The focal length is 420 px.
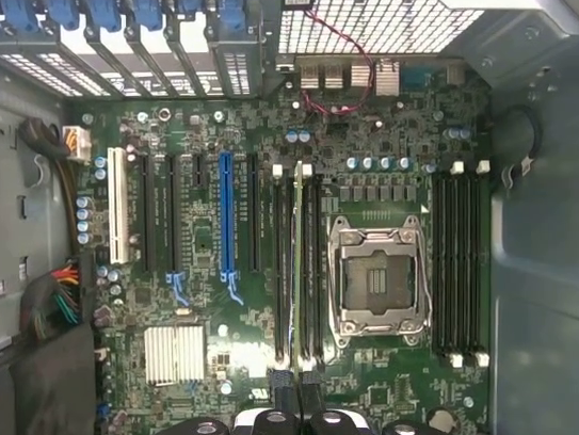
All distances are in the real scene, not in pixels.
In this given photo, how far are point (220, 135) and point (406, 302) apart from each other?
19.6cm

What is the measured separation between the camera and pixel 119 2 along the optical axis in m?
0.201

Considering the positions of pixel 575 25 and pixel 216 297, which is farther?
pixel 216 297

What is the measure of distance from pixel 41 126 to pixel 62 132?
0.054m

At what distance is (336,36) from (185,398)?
0.935ft

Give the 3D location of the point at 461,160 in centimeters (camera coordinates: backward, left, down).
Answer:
(-33.5, -13.5, -4.5)

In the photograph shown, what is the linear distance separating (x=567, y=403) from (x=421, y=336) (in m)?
0.104

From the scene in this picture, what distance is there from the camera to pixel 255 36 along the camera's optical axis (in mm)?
217

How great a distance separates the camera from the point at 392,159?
333 mm

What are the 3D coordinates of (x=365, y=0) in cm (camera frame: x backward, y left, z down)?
(-21.8, -3.9, -11.1)

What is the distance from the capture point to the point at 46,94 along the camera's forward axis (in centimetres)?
28.8

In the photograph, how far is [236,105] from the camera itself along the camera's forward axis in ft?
1.068

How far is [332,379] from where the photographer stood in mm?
331

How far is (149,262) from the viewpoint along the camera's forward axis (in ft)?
1.030

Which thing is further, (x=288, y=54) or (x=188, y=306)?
(x=188, y=306)

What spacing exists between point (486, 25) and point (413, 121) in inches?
3.80

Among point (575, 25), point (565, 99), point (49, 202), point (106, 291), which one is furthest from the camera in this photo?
point (106, 291)

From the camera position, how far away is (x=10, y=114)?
247 mm

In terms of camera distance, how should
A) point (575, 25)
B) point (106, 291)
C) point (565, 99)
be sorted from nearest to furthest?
point (575, 25) → point (565, 99) → point (106, 291)

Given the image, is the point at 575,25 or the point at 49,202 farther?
the point at 49,202

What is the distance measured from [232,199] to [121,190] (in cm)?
8.3

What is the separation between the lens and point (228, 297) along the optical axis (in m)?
0.326

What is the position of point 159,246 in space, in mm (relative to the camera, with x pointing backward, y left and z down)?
(-321, 101, 23)
